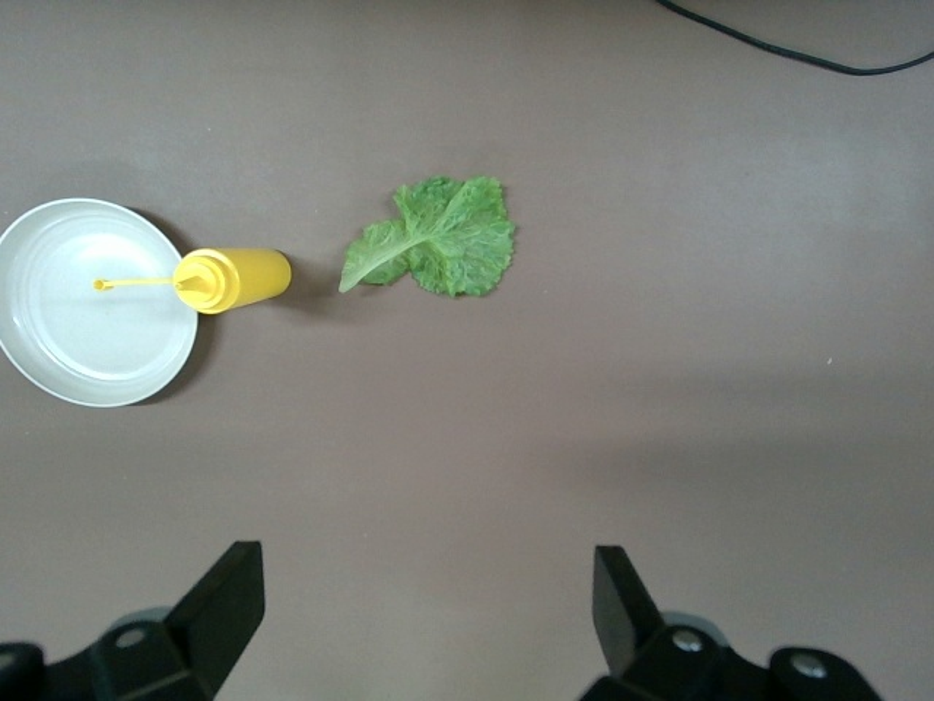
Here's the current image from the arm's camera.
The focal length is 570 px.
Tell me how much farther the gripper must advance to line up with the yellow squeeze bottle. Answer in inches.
10.5

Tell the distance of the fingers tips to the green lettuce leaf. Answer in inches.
15.5

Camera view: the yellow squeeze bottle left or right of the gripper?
left

